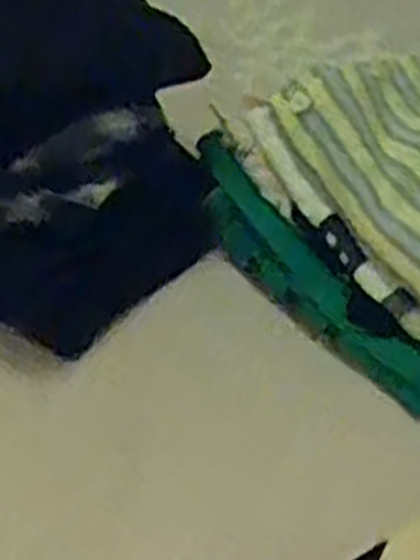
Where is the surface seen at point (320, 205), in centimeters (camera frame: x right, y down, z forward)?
(7.9, -5.2, 73.4)

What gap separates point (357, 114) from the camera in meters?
0.733

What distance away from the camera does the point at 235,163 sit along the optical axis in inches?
30.56

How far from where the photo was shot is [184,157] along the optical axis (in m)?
0.777

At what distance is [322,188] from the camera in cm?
73.2

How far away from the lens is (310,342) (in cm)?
73.4

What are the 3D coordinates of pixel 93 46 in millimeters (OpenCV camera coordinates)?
(-84, -166, 754)

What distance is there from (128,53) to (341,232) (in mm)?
200

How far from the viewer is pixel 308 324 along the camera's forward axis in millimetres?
733

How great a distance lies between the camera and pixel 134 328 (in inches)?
30.21

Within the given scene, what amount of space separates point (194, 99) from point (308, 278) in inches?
6.08

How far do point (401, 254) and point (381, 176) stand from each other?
0.064 metres

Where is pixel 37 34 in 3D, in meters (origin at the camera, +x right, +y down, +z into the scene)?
(-0.123, -0.174, 0.752)

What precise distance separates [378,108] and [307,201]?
0.268 ft

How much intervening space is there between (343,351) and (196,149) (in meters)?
0.192

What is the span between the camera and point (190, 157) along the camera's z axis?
2.566 ft

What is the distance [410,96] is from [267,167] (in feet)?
0.379

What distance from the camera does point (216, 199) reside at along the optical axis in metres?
0.782
